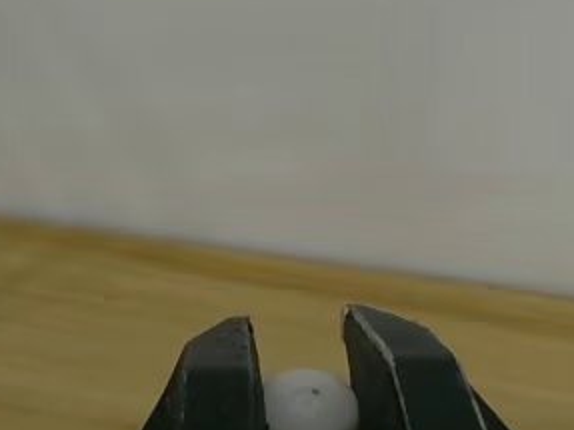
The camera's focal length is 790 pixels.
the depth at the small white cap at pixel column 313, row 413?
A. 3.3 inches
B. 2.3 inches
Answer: A. 3.3 inches
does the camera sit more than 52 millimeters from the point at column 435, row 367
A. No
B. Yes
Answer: B. Yes
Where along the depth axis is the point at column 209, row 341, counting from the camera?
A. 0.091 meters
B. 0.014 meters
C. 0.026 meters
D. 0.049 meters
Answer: A. 0.091 meters
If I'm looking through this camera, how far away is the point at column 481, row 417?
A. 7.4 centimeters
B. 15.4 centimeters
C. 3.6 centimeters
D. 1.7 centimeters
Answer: A. 7.4 centimeters
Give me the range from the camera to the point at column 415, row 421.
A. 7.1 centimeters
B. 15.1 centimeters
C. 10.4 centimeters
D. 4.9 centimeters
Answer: A. 7.1 centimeters
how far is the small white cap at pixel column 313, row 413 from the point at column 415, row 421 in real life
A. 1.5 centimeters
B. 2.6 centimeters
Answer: A. 1.5 centimeters
